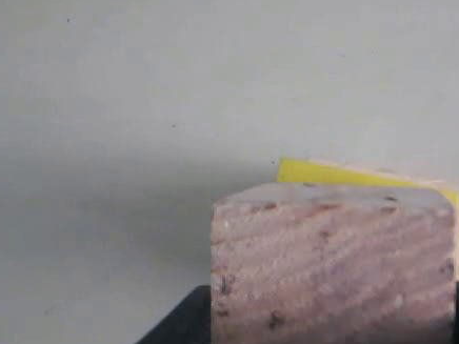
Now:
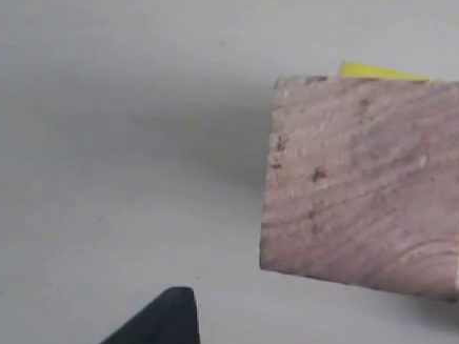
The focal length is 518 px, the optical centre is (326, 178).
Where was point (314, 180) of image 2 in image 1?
[271, 328]
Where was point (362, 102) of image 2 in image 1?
[321, 234]
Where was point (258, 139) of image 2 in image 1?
hidden
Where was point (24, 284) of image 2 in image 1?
out of view
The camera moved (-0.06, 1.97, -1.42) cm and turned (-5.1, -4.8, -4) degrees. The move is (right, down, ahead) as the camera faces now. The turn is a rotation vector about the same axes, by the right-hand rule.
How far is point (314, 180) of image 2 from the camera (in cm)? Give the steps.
In image 1: (271, 328)
Lens distortion: small
Without the rotation = (271, 328) rotated by (5.1, 4.8, 4) degrees = (307, 276)
Parallax in y = 276 - 180 = 96 px
Pixels from centre = 276 - 178 = 98 px
Depth = (focal length * move down - pixels from centre * move ahead) / parallax = (518 * 1.97 - 98 * (-1.42)) / 96 = (1020.46 - (-139.16)) / 96 = 1159.62 / 96 = 12.1 cm
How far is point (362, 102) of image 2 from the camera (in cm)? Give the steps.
In image 1: (321, 234)
Lens distortion: small
Without the rotation = (321, 234) rotated by (5.1, 4.8, 4) degrees = (362, 189)
Parallax in y = 189 - 102 = 87 px
Pixels from centre = 189 - 178 = 11 px
Depth = (focal length * move down - pixels from centre * move ahead) / parallax = (518 * 1.97 - 11 * (-1.42)) / 87 = (1020.46 - (-15.62)) / 87 = 1036.08 / 87 = 11.9 cm
